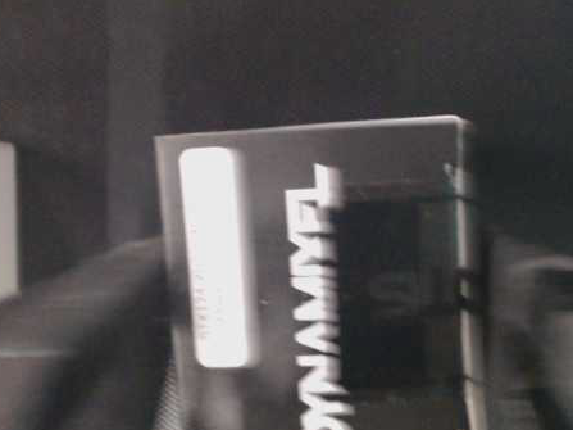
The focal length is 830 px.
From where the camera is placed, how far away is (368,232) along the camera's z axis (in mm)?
162

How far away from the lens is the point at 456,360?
16.2 centimetres

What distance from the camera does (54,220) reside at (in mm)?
196

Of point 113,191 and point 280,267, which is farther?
point 113,191

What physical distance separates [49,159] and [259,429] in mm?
81

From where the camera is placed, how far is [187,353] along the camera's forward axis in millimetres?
163

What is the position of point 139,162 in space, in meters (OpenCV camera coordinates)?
(-0.034, -0.012, 0.194)

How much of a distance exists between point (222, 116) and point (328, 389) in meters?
0.068

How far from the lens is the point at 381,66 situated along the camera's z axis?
0.624 ft

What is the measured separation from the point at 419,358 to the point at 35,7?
115mm

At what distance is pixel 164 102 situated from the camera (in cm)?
19.2

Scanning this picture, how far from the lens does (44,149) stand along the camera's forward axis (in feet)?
0.638

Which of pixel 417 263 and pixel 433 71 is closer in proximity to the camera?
pixel 417 263

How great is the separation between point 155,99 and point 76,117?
19 mm

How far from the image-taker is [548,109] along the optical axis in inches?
7.50

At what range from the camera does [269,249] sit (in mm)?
162

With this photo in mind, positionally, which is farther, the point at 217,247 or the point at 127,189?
the point at 127,189

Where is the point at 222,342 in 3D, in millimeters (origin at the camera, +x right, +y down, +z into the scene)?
(-12, 25, 162)

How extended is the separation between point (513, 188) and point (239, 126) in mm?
65

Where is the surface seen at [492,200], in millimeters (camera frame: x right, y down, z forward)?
(48, -3, 193)
